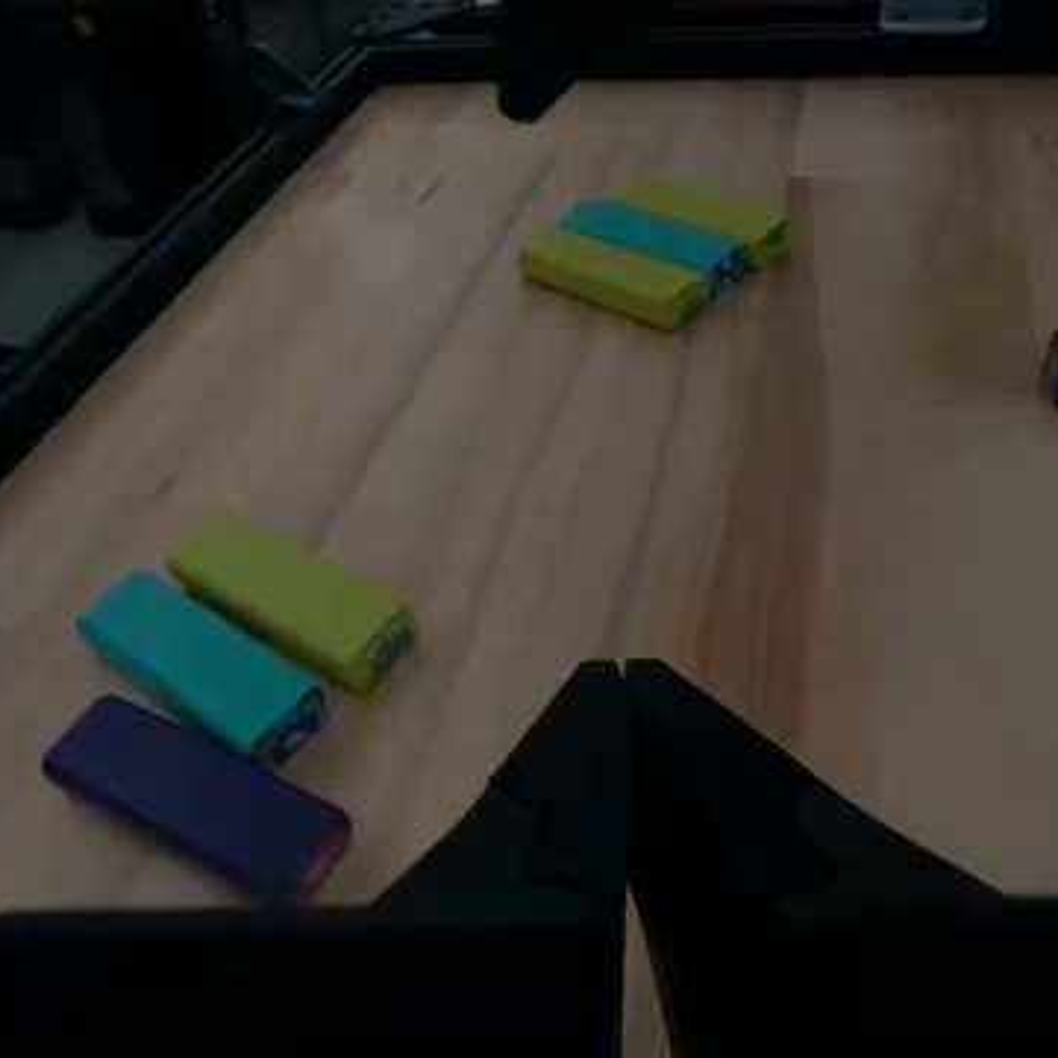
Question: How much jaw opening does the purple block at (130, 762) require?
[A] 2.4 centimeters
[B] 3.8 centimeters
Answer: A

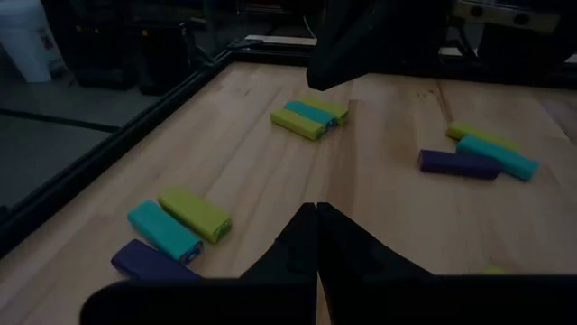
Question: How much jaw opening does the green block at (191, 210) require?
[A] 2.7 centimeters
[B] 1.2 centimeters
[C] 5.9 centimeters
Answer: A

